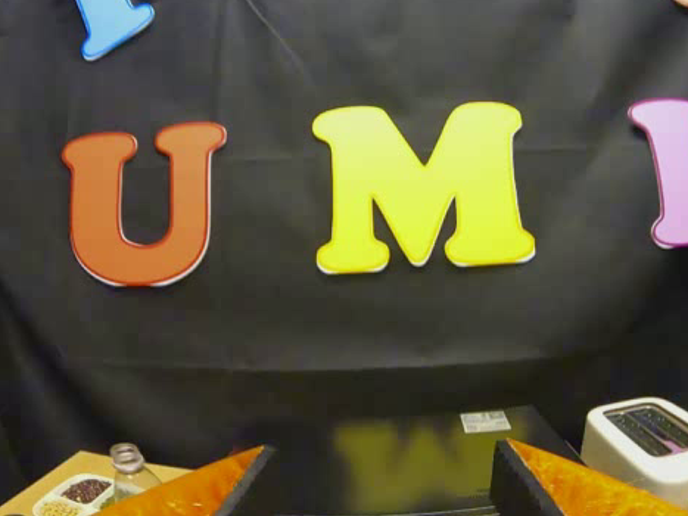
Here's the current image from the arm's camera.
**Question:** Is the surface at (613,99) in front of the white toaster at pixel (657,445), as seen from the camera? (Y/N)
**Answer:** N

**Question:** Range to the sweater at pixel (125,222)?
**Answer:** No sweater in view, so I can't say.

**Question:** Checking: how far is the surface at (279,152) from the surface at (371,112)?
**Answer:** 0.164 m

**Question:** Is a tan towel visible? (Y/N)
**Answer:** N

